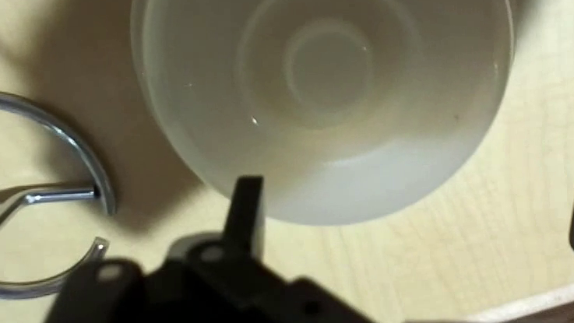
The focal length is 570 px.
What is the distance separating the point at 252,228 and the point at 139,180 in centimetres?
22.5

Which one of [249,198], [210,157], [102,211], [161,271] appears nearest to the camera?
[161,271]

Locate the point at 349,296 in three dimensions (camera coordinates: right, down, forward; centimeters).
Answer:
(4.1, 8.8, 37.6)

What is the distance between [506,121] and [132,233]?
0.764 ft

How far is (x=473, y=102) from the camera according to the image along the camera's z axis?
20.9cm

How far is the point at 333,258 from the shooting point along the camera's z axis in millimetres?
364

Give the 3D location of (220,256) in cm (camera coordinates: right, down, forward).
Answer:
(-1.3, 1.9, 11.5)

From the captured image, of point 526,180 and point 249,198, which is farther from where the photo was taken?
point 526,180

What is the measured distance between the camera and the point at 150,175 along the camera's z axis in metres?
0.340

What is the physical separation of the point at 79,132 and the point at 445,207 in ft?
0.725

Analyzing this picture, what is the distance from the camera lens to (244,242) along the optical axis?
126 mm

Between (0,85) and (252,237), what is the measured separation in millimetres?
248

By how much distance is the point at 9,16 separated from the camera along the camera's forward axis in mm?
304

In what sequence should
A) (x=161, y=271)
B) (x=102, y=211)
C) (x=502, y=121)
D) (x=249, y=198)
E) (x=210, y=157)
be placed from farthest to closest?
(x=102, y=211), (x=502, y=121), (x=210, y=157), (x=249, y=198), (x=161, y=271)

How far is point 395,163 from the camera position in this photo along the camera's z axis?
0.729 ft

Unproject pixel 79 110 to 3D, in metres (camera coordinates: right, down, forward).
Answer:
(-0.116, -0.029, 0.325)

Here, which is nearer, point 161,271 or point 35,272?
point 161,271

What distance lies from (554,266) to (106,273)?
0.333 metres

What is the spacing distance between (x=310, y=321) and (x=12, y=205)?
0.287 meters

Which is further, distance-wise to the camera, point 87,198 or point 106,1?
point 87,198

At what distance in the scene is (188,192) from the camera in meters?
0.345

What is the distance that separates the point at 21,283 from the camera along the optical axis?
1.219 feet

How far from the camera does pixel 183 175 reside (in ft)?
1.116
